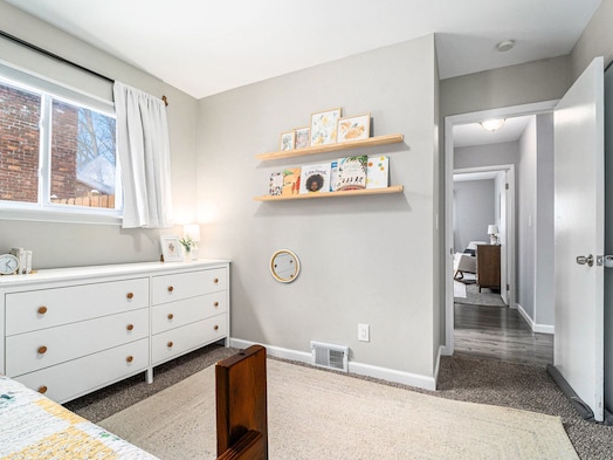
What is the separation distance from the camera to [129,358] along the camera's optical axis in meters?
2.09

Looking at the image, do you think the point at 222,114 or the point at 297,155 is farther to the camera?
the point at 222,114

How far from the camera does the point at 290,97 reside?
279 centimetres

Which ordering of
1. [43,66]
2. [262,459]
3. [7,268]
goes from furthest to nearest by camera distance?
[43,66] > [7,268] > [262,459]

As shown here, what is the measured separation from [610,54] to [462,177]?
7.13 meters

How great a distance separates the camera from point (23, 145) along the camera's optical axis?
204 cm

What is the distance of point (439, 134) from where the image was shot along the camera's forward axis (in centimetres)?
277

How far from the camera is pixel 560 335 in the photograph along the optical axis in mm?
2361

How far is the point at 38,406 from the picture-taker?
101 cm

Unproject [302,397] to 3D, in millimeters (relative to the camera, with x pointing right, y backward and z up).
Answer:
(-31, -2071, -1073)

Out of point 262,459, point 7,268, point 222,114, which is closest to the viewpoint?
point 262,459

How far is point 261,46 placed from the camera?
2430mm

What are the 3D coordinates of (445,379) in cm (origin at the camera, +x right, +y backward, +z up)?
(100, -239, -109)

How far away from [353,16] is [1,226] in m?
2.54

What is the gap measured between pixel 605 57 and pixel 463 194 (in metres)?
7.74

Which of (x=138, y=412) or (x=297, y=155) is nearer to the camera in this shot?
(x=138, y=412)

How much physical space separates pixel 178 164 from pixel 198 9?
1.40m

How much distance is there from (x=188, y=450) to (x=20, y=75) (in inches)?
95.3

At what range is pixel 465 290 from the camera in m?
6.27

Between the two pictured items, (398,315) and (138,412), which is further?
(398,315)

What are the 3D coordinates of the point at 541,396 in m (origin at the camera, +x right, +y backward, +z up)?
(1.51, -2.15, -1.07)

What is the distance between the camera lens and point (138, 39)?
230cm

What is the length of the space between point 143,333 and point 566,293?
2898 millimetres
